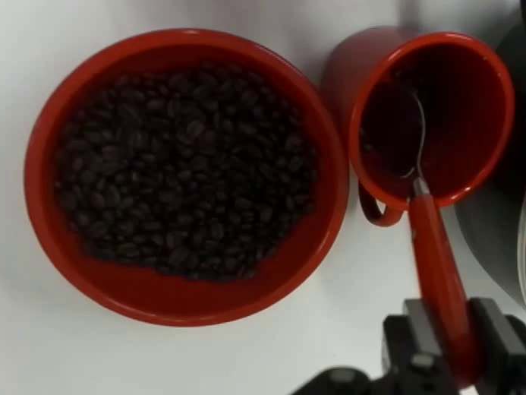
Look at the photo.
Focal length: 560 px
[INFO] true width of the bowl: 6.1 inches.
[INFO] distance from camera to the bowl: 12.1 inches.
[INFO] the red cup seen at [455, 135] depth: 11.7 inches.
